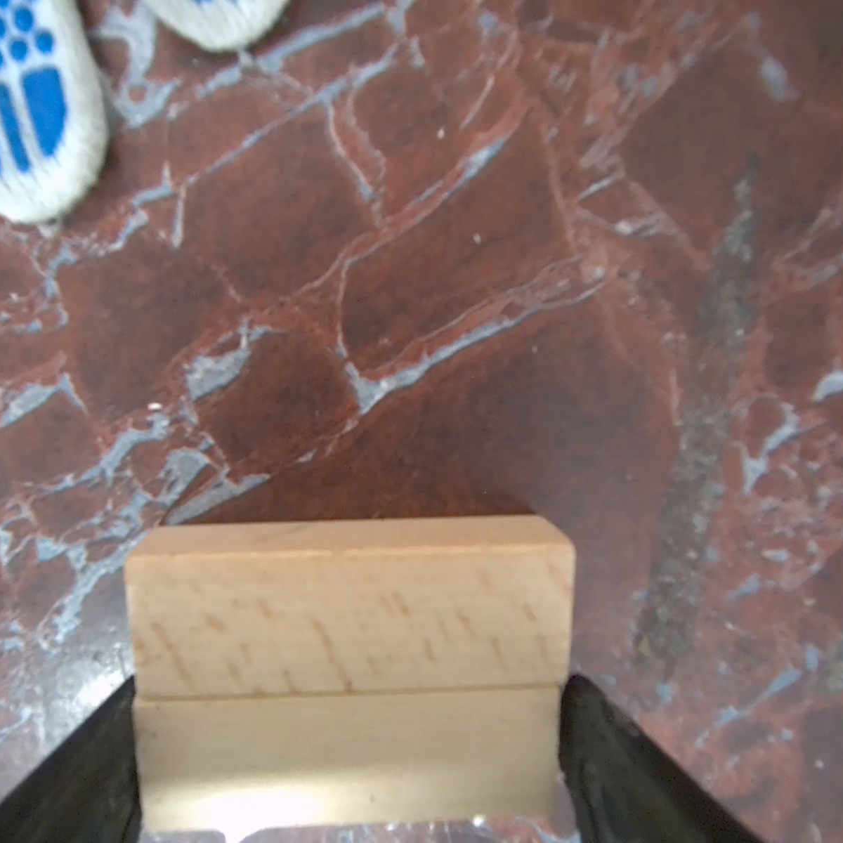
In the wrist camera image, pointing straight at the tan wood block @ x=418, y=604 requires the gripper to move up.
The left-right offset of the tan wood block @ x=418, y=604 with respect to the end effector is 0.012 m right.
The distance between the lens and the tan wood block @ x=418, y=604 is 0.079 m.
